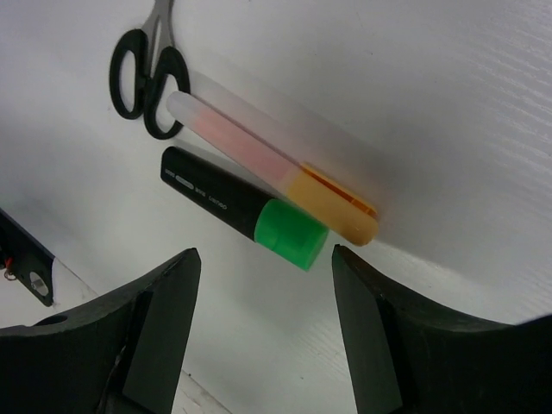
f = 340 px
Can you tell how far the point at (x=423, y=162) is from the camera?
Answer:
The point at (x=423, y=162) sits about 0.13 meters away.
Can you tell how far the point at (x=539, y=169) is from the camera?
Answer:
The point at (x=539, y=169) sits about 0.12 meters away.
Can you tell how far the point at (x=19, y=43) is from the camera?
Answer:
The point at (x=19, y=43) sits about 0.25 meters away.
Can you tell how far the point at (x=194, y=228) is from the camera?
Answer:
The point at (x=194, y=228) sits about 0.22 meters away.
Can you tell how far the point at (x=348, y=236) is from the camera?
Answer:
The point at (x=348, y=236) sits about 0.14 meters away.
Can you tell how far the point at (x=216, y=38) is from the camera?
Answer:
The point at (x=216, y=38) sits about 0.16 meters away.
